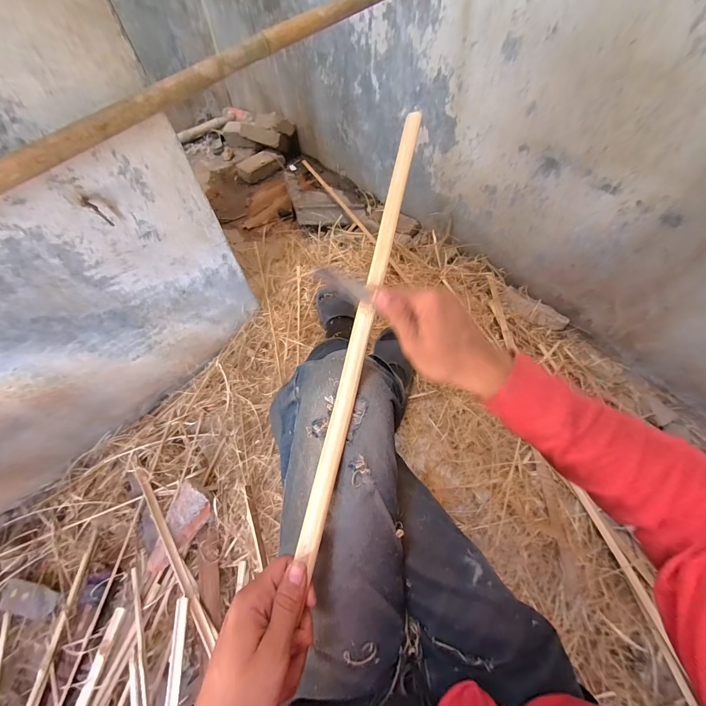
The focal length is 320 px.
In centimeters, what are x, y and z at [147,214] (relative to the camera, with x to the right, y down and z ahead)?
(-39.5, -26.6, 60.8)

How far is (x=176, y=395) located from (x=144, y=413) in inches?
4.22

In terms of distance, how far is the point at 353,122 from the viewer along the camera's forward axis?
1196 millimetres

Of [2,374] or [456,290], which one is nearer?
[2,374]

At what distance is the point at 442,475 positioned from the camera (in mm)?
800

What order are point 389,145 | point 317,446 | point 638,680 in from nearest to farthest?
point 317,446
point 638,680
point 389,145

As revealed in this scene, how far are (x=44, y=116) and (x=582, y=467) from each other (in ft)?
2.610

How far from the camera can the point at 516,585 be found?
0.651m

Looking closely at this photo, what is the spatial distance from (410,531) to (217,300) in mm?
731

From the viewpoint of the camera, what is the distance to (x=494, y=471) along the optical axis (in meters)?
0.782

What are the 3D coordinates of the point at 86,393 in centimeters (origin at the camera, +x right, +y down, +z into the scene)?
(-64.1, 9.7, 76.2)

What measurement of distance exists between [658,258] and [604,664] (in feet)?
2.762

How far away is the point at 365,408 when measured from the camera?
317mm

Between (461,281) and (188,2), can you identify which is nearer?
(461,281)

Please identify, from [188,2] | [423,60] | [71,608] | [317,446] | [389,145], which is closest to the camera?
[317,446]

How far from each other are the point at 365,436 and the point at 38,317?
0.672 meters

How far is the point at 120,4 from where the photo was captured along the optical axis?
4.178 ft

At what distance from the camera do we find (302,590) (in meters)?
0.268

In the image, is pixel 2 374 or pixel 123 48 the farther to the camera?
pixel 2 374

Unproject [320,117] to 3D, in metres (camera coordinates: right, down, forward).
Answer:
(-0.133, -0.969, 1.304)

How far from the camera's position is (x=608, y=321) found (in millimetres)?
872

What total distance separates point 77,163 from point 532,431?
73.5 cm

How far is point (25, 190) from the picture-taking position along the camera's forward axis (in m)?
0.478
